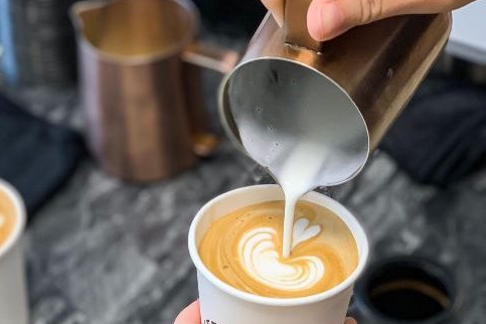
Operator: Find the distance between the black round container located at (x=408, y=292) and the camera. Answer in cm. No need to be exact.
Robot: about 87cm
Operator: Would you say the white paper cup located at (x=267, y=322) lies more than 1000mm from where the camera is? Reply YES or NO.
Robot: NO
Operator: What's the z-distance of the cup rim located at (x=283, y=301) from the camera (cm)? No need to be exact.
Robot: about 60cm
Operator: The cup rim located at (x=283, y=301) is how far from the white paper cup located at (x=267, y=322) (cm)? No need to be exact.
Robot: about 2cm
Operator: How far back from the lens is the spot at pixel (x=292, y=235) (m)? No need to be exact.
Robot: about 0.67m
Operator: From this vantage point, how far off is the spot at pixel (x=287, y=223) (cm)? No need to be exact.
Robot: about 65cm
